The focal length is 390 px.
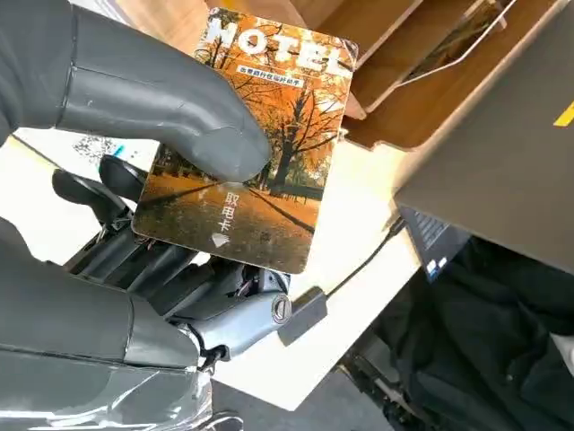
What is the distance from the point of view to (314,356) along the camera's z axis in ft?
1.779

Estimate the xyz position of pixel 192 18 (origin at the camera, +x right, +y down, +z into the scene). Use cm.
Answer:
(-6.1, -12.8, 24.7)

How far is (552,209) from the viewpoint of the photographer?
0.353 meters

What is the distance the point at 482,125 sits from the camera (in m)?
0.459

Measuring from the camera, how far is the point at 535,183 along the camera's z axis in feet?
1.237

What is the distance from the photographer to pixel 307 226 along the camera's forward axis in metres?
0.124

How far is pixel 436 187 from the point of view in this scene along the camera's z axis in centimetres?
44.2

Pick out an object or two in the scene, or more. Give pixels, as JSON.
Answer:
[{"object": "card", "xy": [272, 126]}]

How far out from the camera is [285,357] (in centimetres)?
50.0

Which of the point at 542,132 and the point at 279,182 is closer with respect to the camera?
the point at 279,182

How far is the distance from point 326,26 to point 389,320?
28.15 inches

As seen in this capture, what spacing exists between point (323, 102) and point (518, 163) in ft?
1.141

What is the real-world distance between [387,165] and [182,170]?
0.358 metres

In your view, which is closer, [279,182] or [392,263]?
[279,182]

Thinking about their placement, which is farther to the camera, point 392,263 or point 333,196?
point 392,263

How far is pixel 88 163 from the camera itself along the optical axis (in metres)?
0.259

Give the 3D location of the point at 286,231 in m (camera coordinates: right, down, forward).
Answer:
(0.000, 0.005, 0.123)

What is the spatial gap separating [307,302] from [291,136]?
0.349 metres
